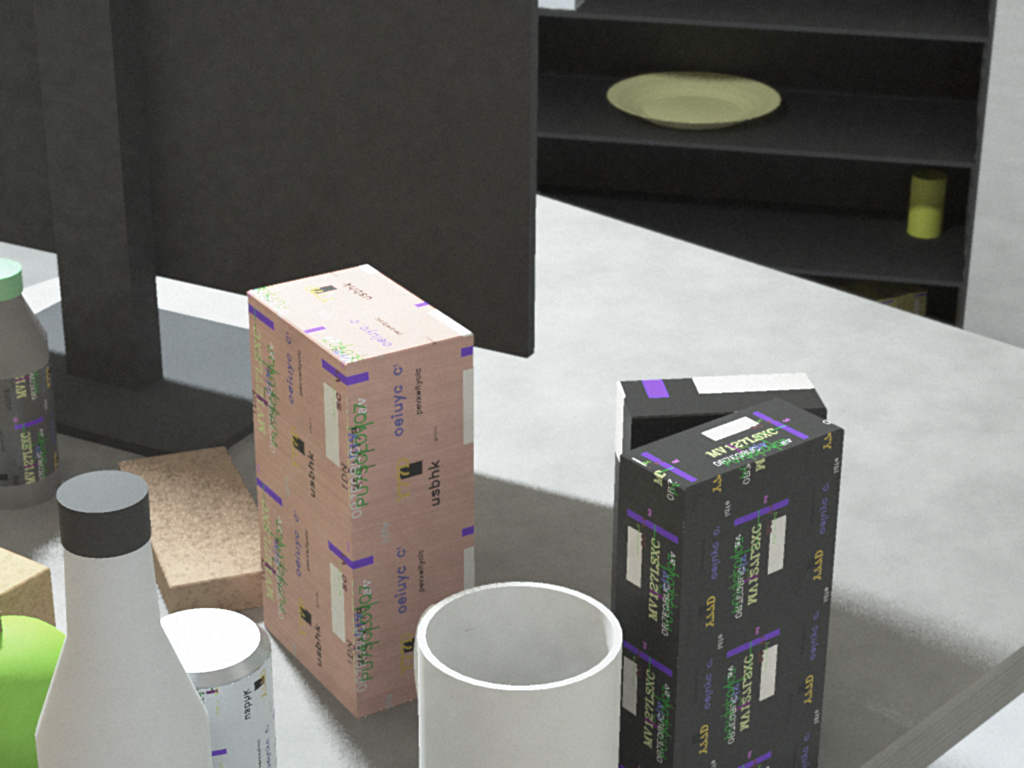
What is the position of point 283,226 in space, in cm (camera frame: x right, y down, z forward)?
(-13.2, -9.1, 122.0)

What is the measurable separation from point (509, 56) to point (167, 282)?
1.481ft

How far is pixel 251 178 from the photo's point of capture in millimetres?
1218

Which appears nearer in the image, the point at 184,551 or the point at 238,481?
the point at 184,551

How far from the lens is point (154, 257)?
1274mm

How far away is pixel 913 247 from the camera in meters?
2.792

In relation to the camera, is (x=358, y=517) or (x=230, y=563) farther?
(x=230, y=563)

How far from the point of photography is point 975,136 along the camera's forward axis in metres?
2.710

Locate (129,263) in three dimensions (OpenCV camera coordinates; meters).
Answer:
(-0.227, -0.072, 1.253)

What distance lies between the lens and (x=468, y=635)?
34.81 inches

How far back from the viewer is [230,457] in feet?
3.888

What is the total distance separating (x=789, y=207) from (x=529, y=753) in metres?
2.176

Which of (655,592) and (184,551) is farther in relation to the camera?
(184,551)

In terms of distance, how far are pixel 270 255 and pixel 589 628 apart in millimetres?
436

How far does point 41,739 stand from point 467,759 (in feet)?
0.594

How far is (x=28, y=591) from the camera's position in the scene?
1021 mm

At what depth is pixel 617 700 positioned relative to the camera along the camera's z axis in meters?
0.846
